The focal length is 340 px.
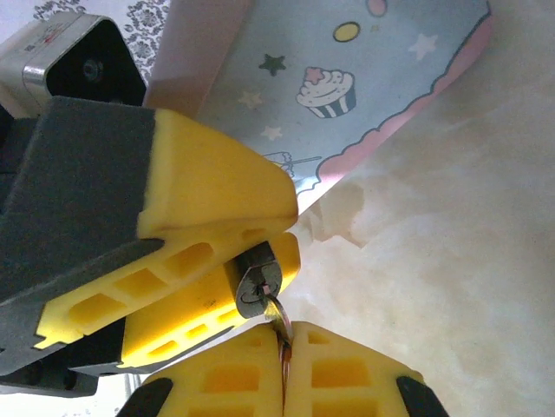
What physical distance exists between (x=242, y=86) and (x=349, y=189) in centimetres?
7.2

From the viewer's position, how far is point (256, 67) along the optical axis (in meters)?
0.09

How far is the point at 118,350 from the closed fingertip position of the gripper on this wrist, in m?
0.05

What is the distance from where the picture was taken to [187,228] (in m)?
0.07

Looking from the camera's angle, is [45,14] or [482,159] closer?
[482,159]

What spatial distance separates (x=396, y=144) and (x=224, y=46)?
0.07m

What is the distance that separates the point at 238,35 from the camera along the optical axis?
0.08 meters

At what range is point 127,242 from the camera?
0.06 meters

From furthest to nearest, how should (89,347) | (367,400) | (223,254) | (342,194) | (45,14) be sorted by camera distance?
(45,14) → (342,194) → (89,347) → (223,254) → (367,400)

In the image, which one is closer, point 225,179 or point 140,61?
point 225,179

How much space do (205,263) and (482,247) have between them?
0.243 ft

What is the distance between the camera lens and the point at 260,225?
0.255 ft

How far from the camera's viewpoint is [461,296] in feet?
0.31

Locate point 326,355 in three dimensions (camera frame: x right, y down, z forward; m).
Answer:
(0.010, 0.030, 0.072)

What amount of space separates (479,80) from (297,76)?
2.19 inches

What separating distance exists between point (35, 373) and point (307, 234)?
0.384 ft

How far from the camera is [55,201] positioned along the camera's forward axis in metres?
0.07

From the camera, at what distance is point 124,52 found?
0.14 meters

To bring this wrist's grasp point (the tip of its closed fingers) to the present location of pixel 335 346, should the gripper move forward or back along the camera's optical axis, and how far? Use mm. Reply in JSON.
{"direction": "back", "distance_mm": 18}

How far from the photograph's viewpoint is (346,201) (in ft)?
0.48

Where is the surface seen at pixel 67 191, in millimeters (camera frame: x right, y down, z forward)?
(-43, -4, 69)

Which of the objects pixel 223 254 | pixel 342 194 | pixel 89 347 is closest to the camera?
pixel 223 254

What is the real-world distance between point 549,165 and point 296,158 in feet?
0.23

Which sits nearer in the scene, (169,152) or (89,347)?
(169,152)

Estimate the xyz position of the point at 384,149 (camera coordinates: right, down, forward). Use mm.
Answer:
(41, -24, 132)

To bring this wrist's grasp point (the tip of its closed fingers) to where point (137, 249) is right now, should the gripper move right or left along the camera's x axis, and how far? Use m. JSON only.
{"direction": "left", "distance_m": 0.027}

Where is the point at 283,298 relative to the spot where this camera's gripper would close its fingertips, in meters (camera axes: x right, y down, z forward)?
(0.002, 0.010, 0.088)
